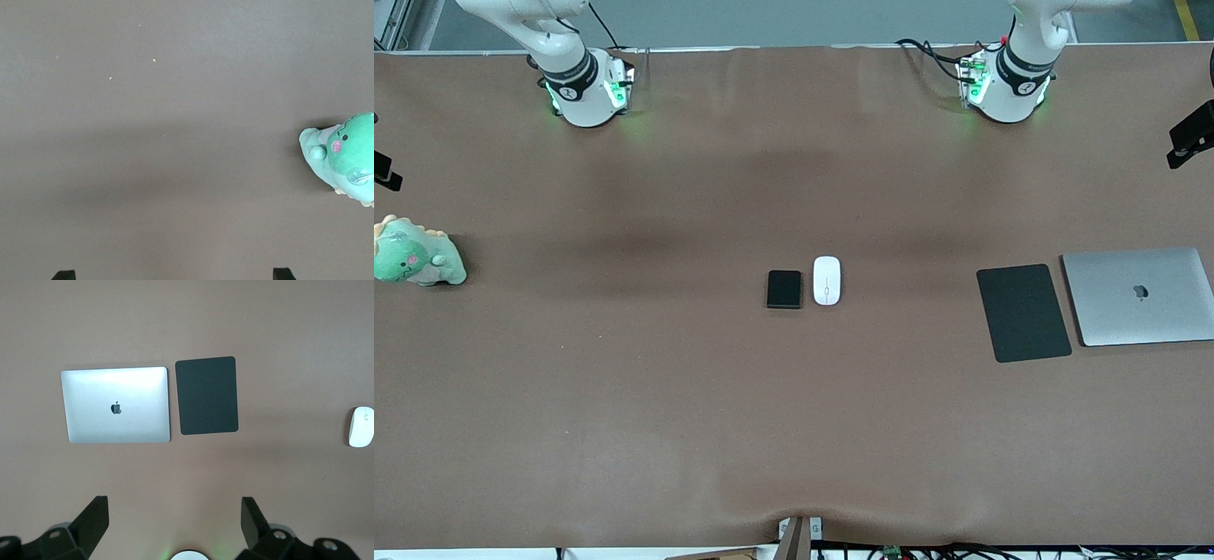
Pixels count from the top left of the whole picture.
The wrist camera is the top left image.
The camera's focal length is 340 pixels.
Question: Give the two-axis move, ignoring depth, that centers the gripper on the green plush dinosaur at (356,157). (in inches)
Answer: right: 8.7 / up: 0.9

Question: How far ahead of the fingertips is the green plush dinosaur at (356,157), measured along the gripper's pointing direction (inches)? Leave out the unit.
Answer: 10.7

